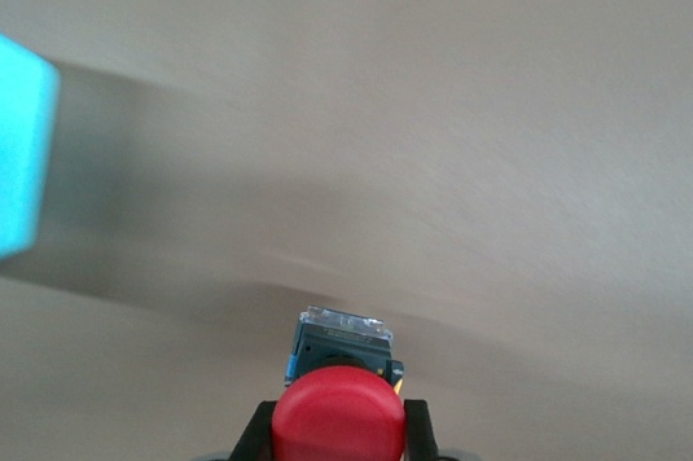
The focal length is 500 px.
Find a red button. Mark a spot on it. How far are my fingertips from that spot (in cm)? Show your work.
Where the fingertips would meet: at (343, 429), depth ≈ 16.4 cm
Red button: at (340, 416), depth ≈ 13.7 cm
Forward = object depth - fingertip depth = 13.7 - 16.4 = -2.7 cm
Right of the fingertips ≈ 0.1 cm
Down from the fingertips ≈ -1.4 cm
Straight-line distance = √(forward² + right² + down²) = √((-2.7)² + 0.1² + (-1.4)²) = 3.0 cm
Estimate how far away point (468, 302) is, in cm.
25.2
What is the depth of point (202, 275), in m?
0.248
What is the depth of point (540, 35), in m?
0.238
